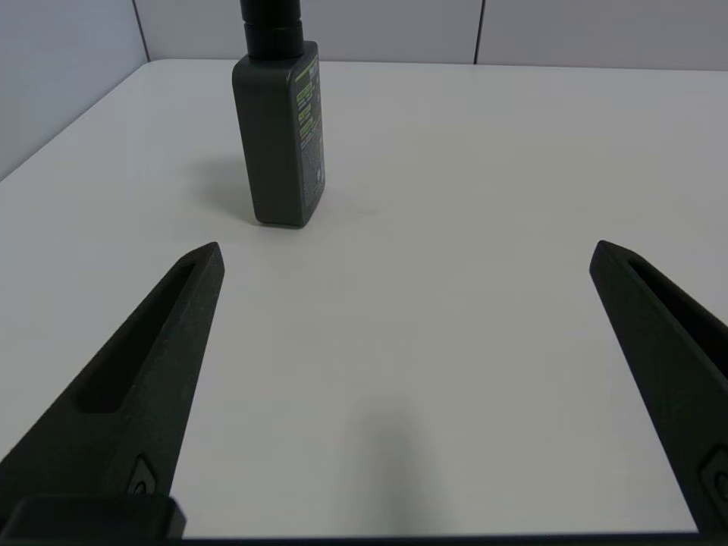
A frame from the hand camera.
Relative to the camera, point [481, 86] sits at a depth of 539 mm.
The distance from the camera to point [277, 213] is 323 mm.
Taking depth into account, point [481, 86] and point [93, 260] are 426 mm apart.
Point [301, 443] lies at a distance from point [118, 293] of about 150 mm.
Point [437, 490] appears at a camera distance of 193 mm.
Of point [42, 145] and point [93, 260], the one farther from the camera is point [42, 145].
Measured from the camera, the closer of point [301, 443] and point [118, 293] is point [301, 443].
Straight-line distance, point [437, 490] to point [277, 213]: 200 mm.
